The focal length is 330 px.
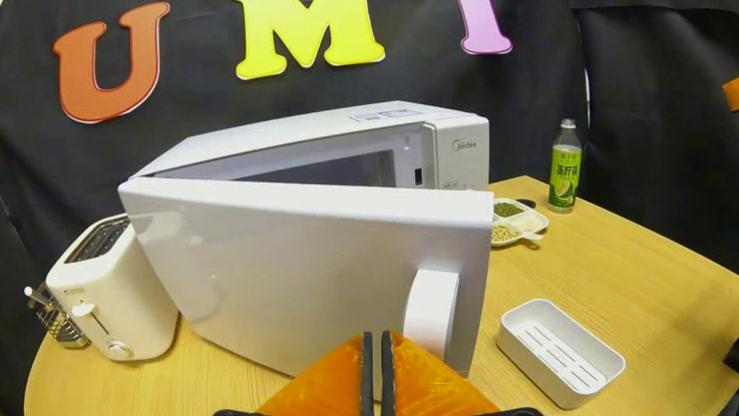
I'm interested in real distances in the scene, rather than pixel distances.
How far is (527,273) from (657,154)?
833 mm

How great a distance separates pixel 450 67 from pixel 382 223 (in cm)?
73.6

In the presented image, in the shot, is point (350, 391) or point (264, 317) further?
point (264, 317)

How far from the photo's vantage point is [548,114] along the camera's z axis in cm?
78.9

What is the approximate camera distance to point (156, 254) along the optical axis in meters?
0.240

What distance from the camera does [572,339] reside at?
0.259 meters

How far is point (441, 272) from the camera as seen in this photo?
0.144 m

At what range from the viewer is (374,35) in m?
0.660

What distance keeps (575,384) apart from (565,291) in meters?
0.171

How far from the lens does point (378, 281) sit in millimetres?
158

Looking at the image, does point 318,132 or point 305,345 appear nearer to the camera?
point 305,345

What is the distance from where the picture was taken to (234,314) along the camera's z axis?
0.773 feet

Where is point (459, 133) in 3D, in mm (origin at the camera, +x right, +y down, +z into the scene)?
(97, -90, 325)

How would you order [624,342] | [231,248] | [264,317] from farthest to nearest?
[624,342] → [264,317] → [231,248]

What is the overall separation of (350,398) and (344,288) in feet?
0.277

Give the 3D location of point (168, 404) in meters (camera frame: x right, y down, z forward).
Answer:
(-0.222, 0.243, 0.232)

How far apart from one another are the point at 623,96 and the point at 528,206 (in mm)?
601

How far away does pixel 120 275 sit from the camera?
0.869ft

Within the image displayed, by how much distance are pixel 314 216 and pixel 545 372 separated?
0.828 ft

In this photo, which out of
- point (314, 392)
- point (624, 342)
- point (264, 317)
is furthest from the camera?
point (624, 342)

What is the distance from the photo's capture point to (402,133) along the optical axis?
0.343 metres

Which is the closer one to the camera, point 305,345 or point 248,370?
point 305,345

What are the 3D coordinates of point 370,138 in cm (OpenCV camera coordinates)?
(0.1, -8.4, 33.5)
